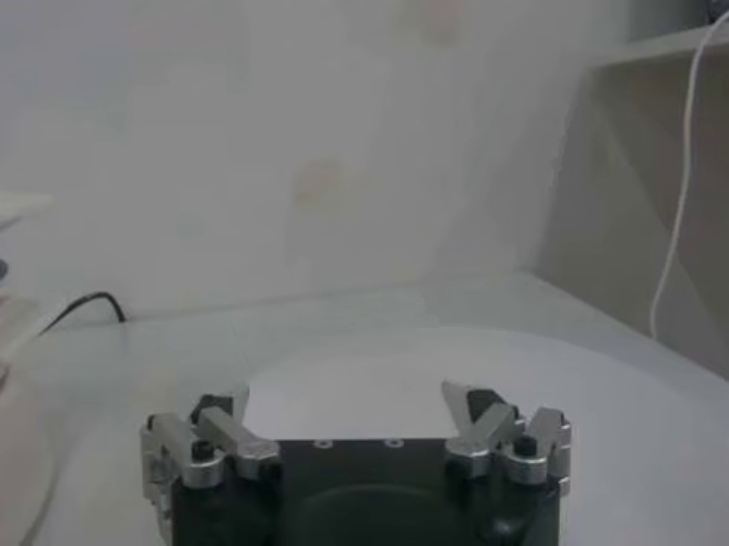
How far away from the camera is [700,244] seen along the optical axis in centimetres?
70.9

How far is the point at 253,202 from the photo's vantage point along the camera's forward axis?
56.8cm

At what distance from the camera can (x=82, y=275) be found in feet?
1.801

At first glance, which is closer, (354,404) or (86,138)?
(354,404)

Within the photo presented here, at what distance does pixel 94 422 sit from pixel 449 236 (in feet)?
1.458

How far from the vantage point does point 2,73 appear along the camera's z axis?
483 millimetres

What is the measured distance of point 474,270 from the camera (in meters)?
0.654

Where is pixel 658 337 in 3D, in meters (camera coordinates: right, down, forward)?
(0.429, 0.095, 0.752)

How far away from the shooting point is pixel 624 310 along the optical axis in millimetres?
723

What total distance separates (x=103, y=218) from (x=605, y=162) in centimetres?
61.9

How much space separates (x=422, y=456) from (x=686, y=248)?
70.4cm

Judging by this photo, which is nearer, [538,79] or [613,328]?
[613,328]

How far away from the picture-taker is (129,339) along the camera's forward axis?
1.730ft

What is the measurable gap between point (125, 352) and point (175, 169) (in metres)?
0.208

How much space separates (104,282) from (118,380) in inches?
6.59

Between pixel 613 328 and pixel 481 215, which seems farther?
pixel 481 215

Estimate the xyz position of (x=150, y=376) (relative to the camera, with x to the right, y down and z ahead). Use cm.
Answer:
(-20.0, 9.6, 44.4)

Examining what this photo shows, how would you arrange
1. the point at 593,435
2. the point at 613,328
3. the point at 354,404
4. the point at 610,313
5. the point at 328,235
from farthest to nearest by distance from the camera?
the point at 610,313
the point at 328,235
the point at 613,328
the point at 354,404
the point at 593,435

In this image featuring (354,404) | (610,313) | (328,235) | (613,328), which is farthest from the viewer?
(610,313)

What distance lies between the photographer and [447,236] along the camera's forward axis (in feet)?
2.077

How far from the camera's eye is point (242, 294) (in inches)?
23.42

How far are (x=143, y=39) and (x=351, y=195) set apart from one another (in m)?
0.279

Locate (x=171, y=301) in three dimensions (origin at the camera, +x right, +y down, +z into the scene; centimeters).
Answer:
(-23.4, 3.5, 57.8)
